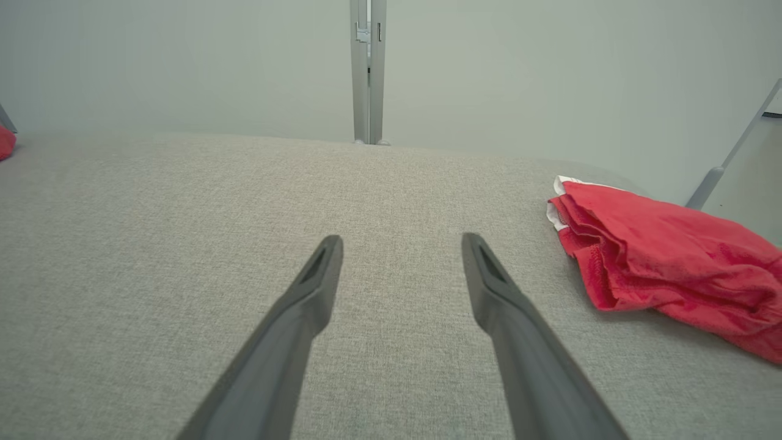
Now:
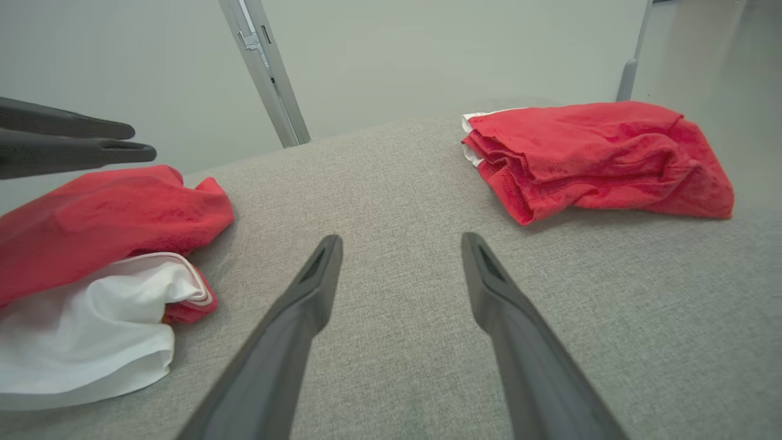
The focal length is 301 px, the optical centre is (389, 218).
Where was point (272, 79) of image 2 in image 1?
[369, 69]
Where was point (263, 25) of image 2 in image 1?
[379, 23]
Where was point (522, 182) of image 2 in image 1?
[610, 267]
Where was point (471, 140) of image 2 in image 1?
[561, 203]
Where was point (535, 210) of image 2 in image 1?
[619, 301]
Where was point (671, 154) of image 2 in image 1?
[772, 295]
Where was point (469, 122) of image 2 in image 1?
[563, 185]
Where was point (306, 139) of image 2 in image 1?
[378, 138]
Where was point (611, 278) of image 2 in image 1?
[675, 395]
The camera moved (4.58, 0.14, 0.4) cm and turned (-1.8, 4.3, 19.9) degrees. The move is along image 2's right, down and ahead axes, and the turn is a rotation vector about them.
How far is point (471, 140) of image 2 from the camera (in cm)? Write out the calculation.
Match in image 1: (561, 203)
Lens distortion: small
Without the rotation = (561, 203) rotated by (1.8, -4.3, -19.9) degrees = (517, 142)
Parallax in x = 517 - 471 = 46 px
Pixels from centre = 517 - 389 = 128 px
Depth = (focal length * move right - pixels from centre * move ahead) / parallax = (301 * 4.58 - 128 * 0.4) / 46 = (1378.58 - 51.2) / 46 = 1327.38 / 46 = 28.9 cm
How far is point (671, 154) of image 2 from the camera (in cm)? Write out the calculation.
Match in image 1: (772, 295)
Lens distortion: too large to triangulate
Depth ≈ 18.4 cm
